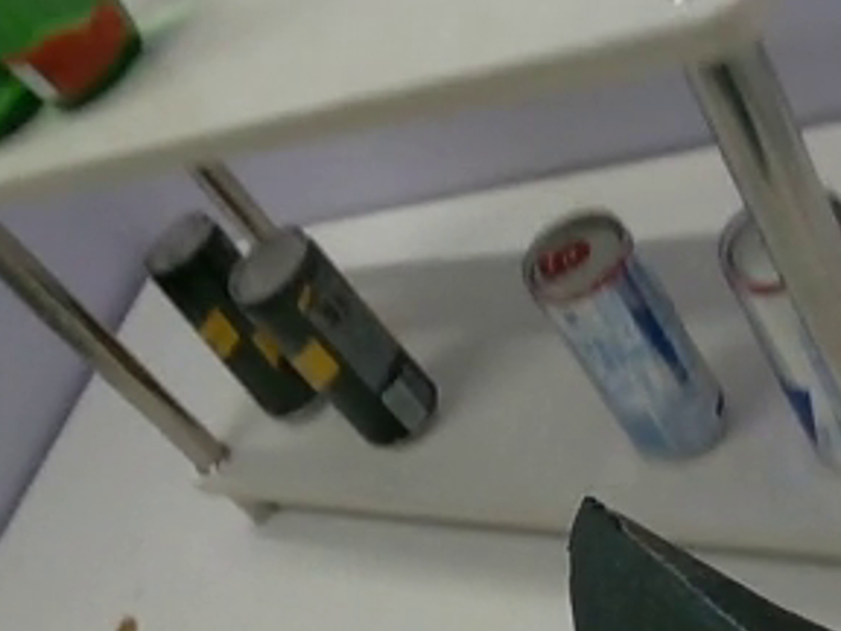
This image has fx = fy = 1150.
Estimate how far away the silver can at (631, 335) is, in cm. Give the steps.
Real size ≈ 4.9 cm
Endpoints: (581, 366), (674, 310)
Apparent size = √((674 − 581)² + (366 − 310)²) = 109 px
Depth = focal length × real size ÷ apparent size = 1150 × 4.9 ÷ 109 = 51.7 cm
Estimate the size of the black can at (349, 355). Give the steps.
Real size ≈ 14.8 cm
Endpoints: (255, 250), (417, 431)
Apparent size = √((417 − 255)² + (431 − 250)²) = 243 px
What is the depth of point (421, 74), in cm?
38.2
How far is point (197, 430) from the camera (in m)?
0.793
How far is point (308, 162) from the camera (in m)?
1.014
